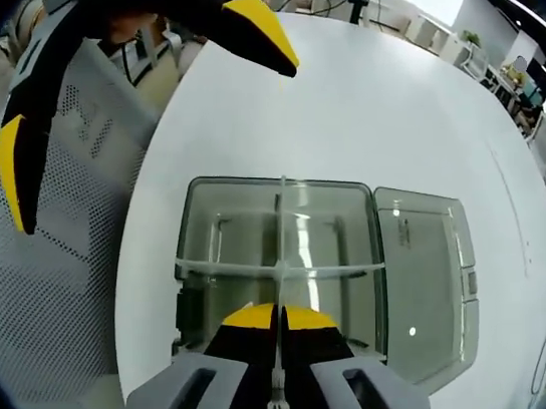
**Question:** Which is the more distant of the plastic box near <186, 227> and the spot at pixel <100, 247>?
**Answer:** The spot at pixel <100, 247>

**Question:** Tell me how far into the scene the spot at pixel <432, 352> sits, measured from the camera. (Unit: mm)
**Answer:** 97 mm

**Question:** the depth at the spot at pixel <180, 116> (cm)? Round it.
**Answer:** 22 cm

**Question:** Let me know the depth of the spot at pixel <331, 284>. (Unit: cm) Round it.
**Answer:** 14 cm

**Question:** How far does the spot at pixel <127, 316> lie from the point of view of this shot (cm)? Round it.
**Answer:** 13 cm

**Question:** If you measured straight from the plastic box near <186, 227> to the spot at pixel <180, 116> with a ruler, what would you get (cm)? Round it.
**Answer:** 16 cm

